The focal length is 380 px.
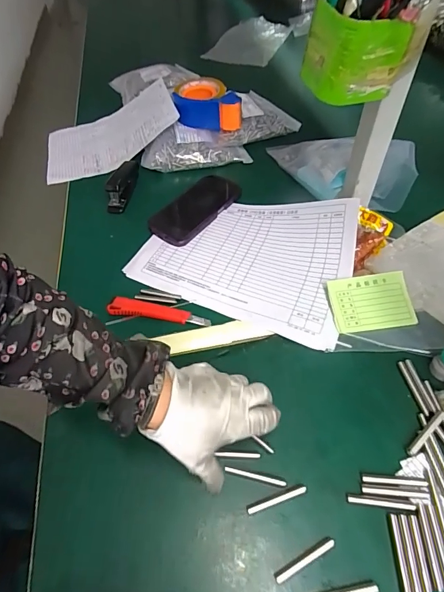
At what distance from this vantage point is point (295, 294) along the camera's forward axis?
523mm

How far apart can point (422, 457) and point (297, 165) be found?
0.466m

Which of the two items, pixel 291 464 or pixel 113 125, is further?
pixel 113 125

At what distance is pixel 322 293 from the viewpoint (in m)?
0.518

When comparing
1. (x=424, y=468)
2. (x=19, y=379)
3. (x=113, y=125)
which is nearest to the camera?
(x=19, y=379)

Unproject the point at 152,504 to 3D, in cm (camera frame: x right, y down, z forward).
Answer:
(-7.0, 19.9, 40.2)

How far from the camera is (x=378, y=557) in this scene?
1.216 ft

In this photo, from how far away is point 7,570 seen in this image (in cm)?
37.0

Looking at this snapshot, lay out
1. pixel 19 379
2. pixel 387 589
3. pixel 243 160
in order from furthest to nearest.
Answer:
pixel 243 160, pixel 387 589, pixel 19 379

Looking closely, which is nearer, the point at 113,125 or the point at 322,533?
the point at 322,533

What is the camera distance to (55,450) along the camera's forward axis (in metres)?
0.421

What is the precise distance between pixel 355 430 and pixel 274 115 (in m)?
0.609

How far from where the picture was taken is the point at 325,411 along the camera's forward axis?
0.444 meters

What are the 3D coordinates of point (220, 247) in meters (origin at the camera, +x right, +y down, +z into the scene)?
(-0.004, -0.080, 0.597)

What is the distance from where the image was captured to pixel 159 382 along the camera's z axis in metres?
0.340

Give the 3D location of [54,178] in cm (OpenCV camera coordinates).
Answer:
(-33.3, -23.6, 71.3)

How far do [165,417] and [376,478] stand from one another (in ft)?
0.702

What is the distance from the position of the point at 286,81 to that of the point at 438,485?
902mm

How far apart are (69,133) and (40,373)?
2.299ft

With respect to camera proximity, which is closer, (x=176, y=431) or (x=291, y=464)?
(x=176, y=431)

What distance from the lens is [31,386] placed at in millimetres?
338

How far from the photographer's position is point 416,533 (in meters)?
0.381

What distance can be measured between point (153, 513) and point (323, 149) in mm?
580
